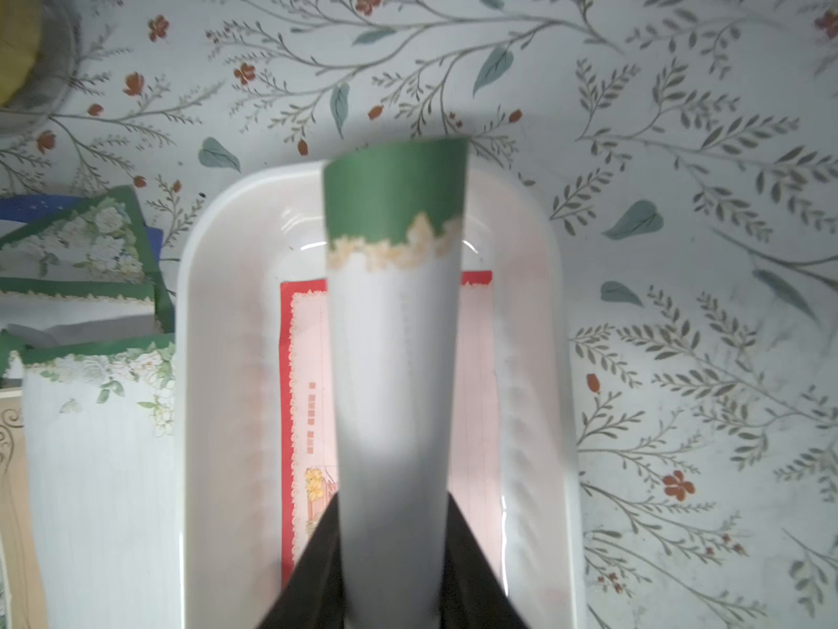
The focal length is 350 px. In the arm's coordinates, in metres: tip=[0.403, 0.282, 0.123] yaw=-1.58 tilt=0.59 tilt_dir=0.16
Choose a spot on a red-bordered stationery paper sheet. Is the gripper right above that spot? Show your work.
Red-bordered stationery paper sheet: at (304, 352)
Where the gripper would land: (418, 427)
Offset right in the picture ≈ -0.068 m
Offset up in the picture ≈ 0.038 m
Picture right, in the arm's axes = (cos(yaw), sin(yaw)) = (cos(-1.58), sin(-1.58)) = (-0.009, -1.000)
Picture up, in the arm's axes = (-sin(yaw), cos(yaw)) = (1.000, -0.009)
Move = offset right × picture right + offset up × picture up = -0.068 × (-0.009, -1.000) + 0.038 × (1.000, -0.009) = (0.039, 0.068) m
Target = tip + move = (0.403, 0.282) + (0.039, 0.068) = (0.442, 0.350) m
Distance to move = √(0.039² + 0.068²) = 0.078 m
Lined up (within 0.02 m)? 0.078 ≥ 0.02, so no
